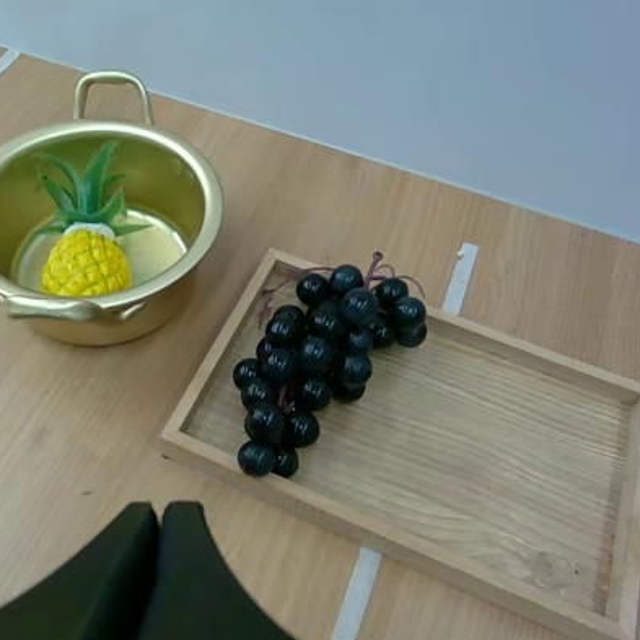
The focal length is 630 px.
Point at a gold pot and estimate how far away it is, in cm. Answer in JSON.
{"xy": [173, 189], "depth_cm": 45.0}
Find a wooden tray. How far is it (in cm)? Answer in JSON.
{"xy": [487, 464], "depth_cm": 37.1}
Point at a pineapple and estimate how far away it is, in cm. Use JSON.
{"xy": [87, 266], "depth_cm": 38.1}
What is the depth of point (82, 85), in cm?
43.7
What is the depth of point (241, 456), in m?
0.338
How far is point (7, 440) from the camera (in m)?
0.383
